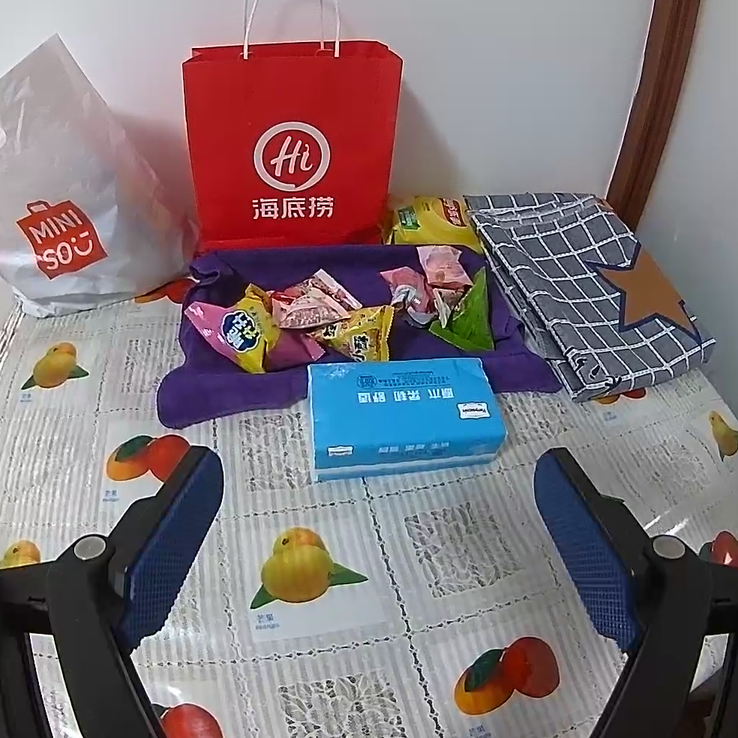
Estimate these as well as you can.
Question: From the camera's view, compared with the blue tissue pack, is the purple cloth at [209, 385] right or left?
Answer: Left

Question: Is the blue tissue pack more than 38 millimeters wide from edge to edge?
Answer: Yes

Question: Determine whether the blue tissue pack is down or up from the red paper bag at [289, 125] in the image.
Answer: Down

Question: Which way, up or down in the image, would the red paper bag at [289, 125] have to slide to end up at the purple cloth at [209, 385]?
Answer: Down

